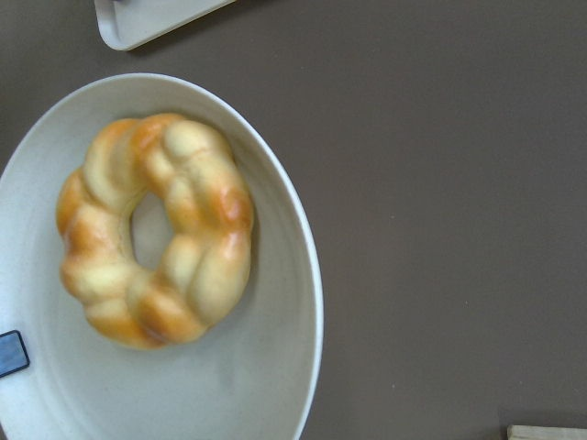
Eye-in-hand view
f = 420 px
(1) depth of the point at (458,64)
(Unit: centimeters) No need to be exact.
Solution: 31
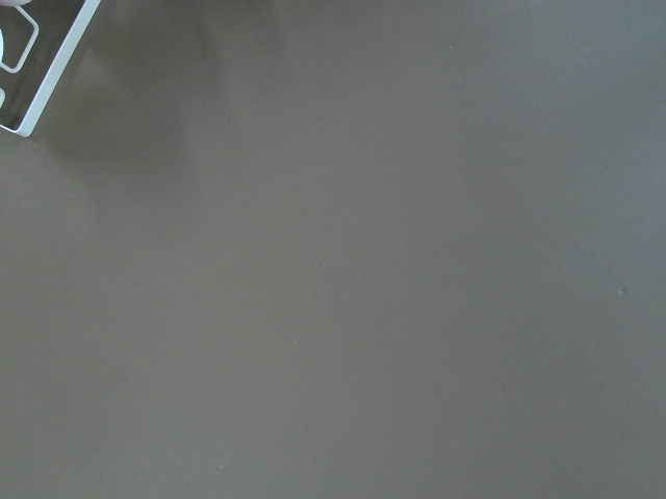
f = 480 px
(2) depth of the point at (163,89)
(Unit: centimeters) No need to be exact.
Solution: 39
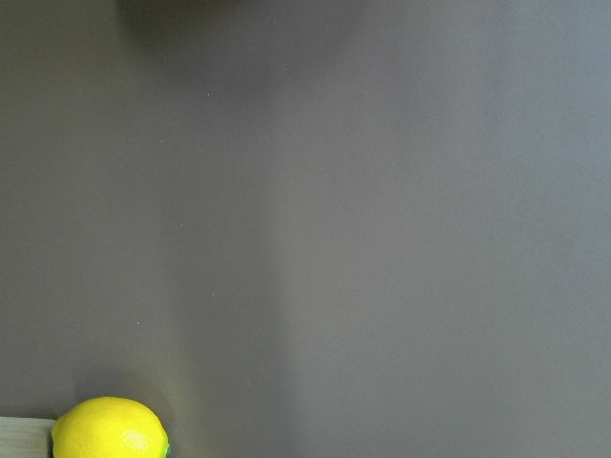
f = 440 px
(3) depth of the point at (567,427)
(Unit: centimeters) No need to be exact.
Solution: 37
